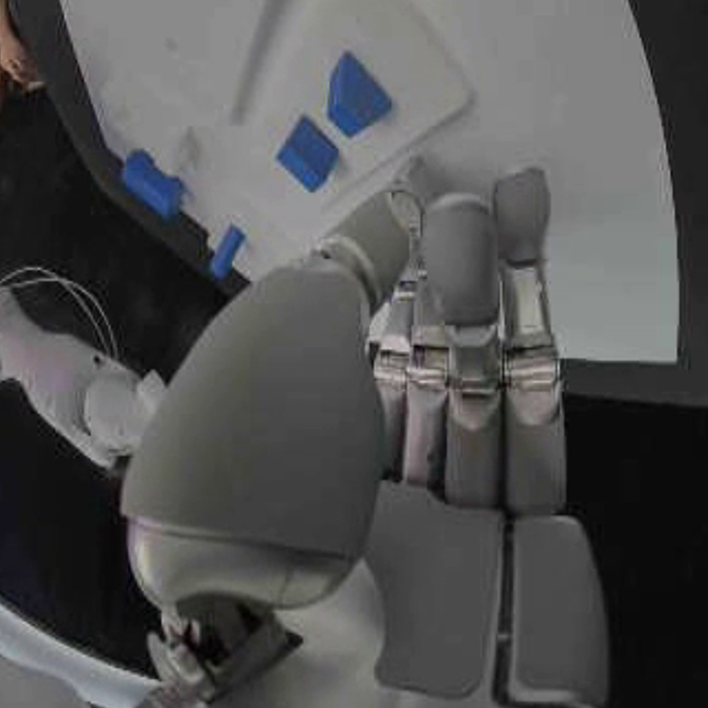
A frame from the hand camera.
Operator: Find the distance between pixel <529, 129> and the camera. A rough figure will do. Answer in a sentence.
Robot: In camera coordinates, pixel <529, 129> has a depth of 0.08 metres.
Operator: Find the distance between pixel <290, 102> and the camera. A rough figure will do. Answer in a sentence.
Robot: In camera coordinates, pixel <290, 102> has a depth of 0.10 metres.
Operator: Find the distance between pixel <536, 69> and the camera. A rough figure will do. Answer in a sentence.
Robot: In camera coordinates, pixel <536, 69> has a depth of 0.06 metres.
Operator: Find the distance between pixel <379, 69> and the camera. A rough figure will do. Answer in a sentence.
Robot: In camera coordinates, pixel <379, 69> has a depth of 0.08 metres.
